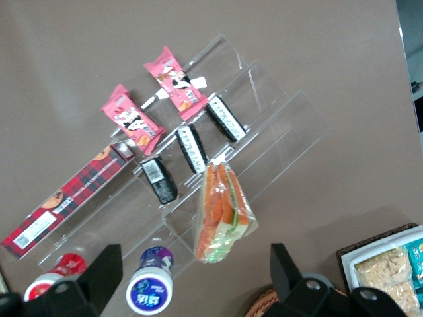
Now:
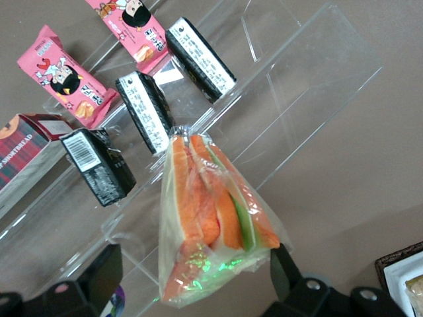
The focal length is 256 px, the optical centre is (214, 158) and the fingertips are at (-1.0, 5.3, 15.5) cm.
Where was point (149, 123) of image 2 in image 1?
[193, 156]
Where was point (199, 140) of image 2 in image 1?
[223, 167]
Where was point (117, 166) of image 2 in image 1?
[171, 180]
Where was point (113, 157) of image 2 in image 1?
[169, 174]
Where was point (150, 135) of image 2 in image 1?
[193, 162]
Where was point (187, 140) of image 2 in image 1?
[216, 167]
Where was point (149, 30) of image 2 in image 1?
[189, 91]
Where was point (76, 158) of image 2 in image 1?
[149, 175]
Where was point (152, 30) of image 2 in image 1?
[190, 91]
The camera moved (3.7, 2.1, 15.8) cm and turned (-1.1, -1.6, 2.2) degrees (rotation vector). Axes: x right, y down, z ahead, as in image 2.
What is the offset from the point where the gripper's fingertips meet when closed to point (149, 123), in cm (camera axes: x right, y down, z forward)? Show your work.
Same point in image 1: (193, 156)
Lens distortion: small
Without the rotation = (193, 156) rotated by (1.1, 1.6, -2.2) degrees = (200, 152)
Parallax in x = 200 - 149 = 51 px
Pixels from centre = 200 - 214 = -14 px
Depth = (focal length * move right - pixels from centre * move ahead) / parallax = (256 * 3.7 - (-14) * 15.8) / 51 = (947.2 - (-221.2)) / 51 = 1168.4 / 51 = 22.9 cm
Right of the camera = (x - centre x) * depth / focal length = (149 - 214) * 22.9 / 256 = -5.8 cm
Down from the camera = (y - centre y) * depth / focal length = (123 - 158) * 22.9 / 256 = -3.1 cm
From the fingertips = (right, down, depth) - fingertips = (-5.8, -3.1, 22.9) - (-1.0, 5.3, 15.5) = (-4.8, -8.4, 7.4) cm
Between the fingers? no
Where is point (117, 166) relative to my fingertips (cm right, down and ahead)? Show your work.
Same point in image 1: (171, 180)
Lens distortion: small
Without the rotation = (171, 180) rotated by (1.1, 1.6, -2.2) degrees = (179, 176)
Parallax in x = 179 - 117 = 62 px
Pixels from centre = 179 - 214 = -35 px
Depth = (focal length * move right - pixels from centre * move ahead) / parallax = (256 * 3.7 - (-35) * 15.8) / 62 = (947.2 - (-553)) / 62 = 1500.2 / 62 = 24.2 cm
Right of the camera = (x - centre x) * depth / focal length = (117 - 214) * 24.2 / 256 = -9.2 cm
Down from the camera = (y - centre y) * depth / focal length = (166 - 158) * 24.2 / 256 = 0.8 cm
From the fingertips = (right, down, depth) - fingertips = (-9.2, 0.8, 24.2) - (-1.0, 5.3, 15.5) = (-8.2, -4.5, 8.7) cm
Between the fingers? no
